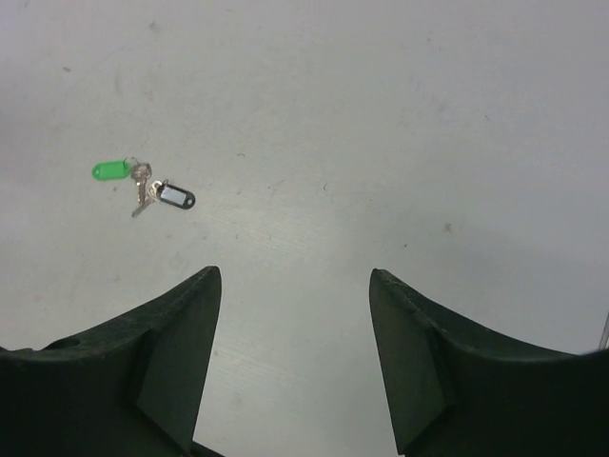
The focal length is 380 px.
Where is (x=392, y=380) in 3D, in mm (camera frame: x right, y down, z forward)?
(28, 48, 118)

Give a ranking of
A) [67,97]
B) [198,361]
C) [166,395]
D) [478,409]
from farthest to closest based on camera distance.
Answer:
[67,97]
[198,361]
[166,395]
[478,409]

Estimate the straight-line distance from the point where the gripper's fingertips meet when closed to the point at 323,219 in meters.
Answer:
0.282

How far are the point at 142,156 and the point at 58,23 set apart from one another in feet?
0.775

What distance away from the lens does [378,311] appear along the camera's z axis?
140 millimetres

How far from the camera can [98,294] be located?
0.437 metres

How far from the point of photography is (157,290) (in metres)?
0.432

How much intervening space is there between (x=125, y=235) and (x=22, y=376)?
439mm

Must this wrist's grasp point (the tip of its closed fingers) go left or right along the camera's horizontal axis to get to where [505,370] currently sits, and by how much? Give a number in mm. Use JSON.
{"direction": "right", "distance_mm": 33}

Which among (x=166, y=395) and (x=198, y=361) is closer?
(x=166, y=395)

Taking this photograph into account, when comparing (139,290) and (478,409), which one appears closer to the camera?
(478,409)

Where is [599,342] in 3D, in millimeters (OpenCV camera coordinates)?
(307, 119, 383)

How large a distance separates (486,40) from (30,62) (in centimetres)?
58.9

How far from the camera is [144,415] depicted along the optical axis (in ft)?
0.260

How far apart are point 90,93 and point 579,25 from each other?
0.609m

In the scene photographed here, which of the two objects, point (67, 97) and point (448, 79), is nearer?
point (448, 79)

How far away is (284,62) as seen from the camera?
46.6 cm

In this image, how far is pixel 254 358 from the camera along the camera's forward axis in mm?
410

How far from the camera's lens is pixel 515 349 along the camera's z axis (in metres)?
0.065

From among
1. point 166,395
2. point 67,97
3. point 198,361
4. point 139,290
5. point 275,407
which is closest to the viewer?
point 166,395

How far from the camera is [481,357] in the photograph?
62 millimetres

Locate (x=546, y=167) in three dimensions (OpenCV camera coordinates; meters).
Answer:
(0.274, -0.068, 0.417)

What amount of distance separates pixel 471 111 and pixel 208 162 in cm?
31.6

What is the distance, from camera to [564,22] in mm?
443

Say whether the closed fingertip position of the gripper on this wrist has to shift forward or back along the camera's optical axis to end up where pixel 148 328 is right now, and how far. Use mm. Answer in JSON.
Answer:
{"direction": "back", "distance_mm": 66}

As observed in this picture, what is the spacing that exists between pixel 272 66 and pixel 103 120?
0.226 m

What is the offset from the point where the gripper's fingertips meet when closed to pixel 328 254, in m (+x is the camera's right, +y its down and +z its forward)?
(0.032, 0.012, 0.273)
